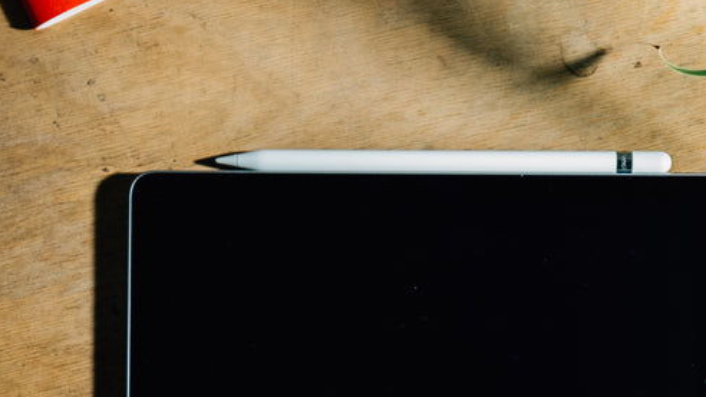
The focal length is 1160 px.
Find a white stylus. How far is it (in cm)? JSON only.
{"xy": [451, 159], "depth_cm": 46.1}
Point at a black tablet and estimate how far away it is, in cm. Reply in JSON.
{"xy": [439, 396], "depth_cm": 45.3}
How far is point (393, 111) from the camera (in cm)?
47.3
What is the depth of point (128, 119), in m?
0.47
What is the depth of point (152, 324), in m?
0.45
